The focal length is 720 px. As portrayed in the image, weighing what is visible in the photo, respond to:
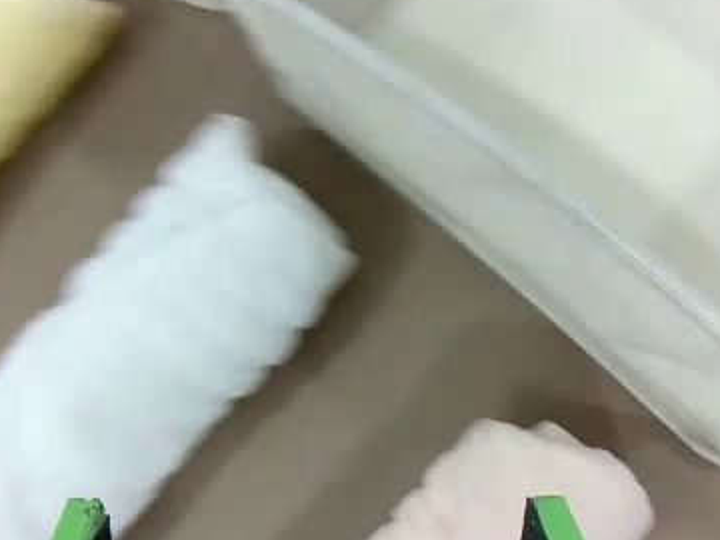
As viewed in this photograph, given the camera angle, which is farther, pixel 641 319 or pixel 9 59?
pixel 9 59

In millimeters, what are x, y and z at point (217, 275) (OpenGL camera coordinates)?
(-52, -1, -262)

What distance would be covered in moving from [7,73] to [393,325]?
0.222 metres

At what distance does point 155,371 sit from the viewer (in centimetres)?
26.2

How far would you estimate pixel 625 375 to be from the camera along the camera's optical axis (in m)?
0.276

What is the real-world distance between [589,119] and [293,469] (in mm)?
204

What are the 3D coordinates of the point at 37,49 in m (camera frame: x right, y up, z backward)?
(-0.156, 0.111, -0.322)

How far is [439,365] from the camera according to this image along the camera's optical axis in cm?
30.6

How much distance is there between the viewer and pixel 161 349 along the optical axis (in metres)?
0.262

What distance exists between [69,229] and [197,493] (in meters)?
0.152

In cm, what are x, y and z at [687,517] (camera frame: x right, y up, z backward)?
(13.8, -10.0, -27.1)

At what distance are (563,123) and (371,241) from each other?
3.99 inches

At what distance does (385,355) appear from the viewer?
311 millimetres

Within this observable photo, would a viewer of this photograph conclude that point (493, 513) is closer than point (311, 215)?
Yes

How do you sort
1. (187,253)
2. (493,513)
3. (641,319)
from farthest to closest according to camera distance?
(187,253) > (493,513) > (641,319)

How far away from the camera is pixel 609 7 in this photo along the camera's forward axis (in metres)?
0.321

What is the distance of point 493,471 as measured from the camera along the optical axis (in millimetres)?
233

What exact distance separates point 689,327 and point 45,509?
0.237m

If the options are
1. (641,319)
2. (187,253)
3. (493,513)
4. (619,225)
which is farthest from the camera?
(619,225)

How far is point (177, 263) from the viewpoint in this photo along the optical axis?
26.2cm

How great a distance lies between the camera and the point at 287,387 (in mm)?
317

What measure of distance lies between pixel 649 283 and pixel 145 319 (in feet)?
0.575

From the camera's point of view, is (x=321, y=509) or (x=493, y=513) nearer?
(x=493, y=513)
